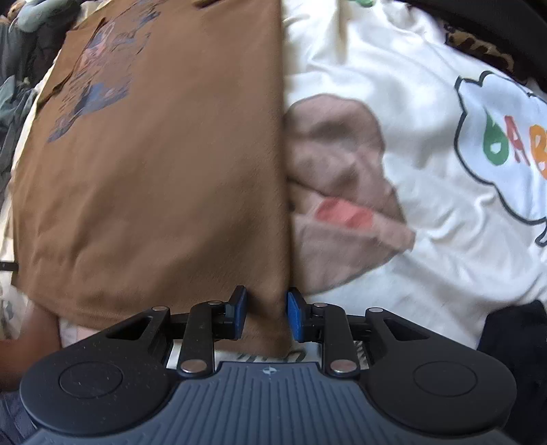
What's the depth to the sheet near (x=426, y=164)? I need it in cm. A rough figure will do. 15 cm from the camera.
Report the point-to-point distance between the spot at (x=400, y=74) and the sheet near (x=426, y=164). I need it in cm. A rough figure will do. Just about 7 cm.
From where this photo was taken, how far away is the spot at (x=98, y=94)? I need it in cm. A rough figure will do. I'd say 25 cm.
closer to camera: the spot at (x=282, y=94) or the spot at (x=127, y=190)? Should be the spot at (x=282, y=94).
Please identify which of the spot at (x=135, y=183) and the spot at (x=447, y=218) is nearest the camera. The spot at (x=447, y=218), by the look of it.
What depth does the camera see the spot at (x=400, y=74) at? I need it in cm. A rough figure will do. It's 14 cm away.
how far away is the spot at (x=464, y=223) from the camera in this shot
I need it in cm. A rough figure will do. It's roughly 13 cm from the lens.
